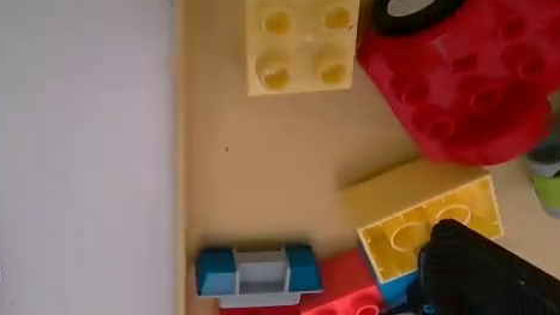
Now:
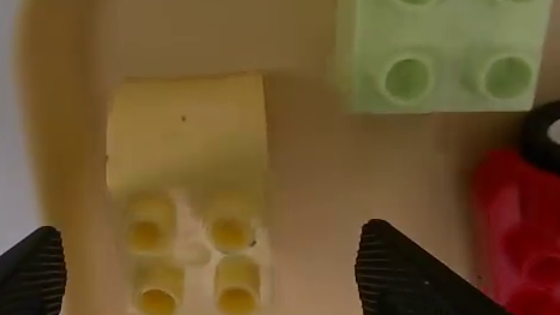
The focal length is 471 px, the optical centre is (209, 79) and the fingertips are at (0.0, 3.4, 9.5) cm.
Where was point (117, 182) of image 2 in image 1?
out of view
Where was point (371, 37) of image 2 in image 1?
out of view
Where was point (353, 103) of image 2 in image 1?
out of view
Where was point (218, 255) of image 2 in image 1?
[326, 37]
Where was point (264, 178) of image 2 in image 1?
out of view
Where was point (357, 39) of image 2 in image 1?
out of view
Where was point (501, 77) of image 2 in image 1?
out of view
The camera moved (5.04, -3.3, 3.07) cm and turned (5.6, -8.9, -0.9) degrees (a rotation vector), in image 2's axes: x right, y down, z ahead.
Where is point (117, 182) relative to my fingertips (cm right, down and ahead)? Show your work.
Same point in image 1: out of view, so can't triangulate
Depth ≈ 9.0 cm
Right of the camera = (x - centre x) × depth / focal length = (117 - 209) × 9.0 / 471 = -1.8 cm
Down from the camera = (y - centre y) × depth / focal length = (182 - 79) × 9.0 / 471 = 2.0 cm
From the fingertips = (right, down, depth) - fingertips = (-1.8, 2.0, 9.0) - (0.0, 3.4, 9.5) = (-1.8, -1.4, -0.5) cm
Between the fingers? maybe
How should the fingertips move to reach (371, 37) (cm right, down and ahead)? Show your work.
Same point in image 1: out of view, so can't triangulate
Depth ≈ 8.0 cm
Right of the camera = (x - centre x) × depth / focal length = (371 - 209) × 8.0 / 471 = 2.8 cm
Down from the camera = (y - centre y) × depth / focal length = (37 - 79) × 8.0 / 471 = -0.7 cm
From the fingertips = (right, down, depth) - fingertips = (2.8, -0.7, 8.0) - (0.0, 3.4, 9.5) = (2.8, -4.1, -1.5) cm
Between the fingers? no
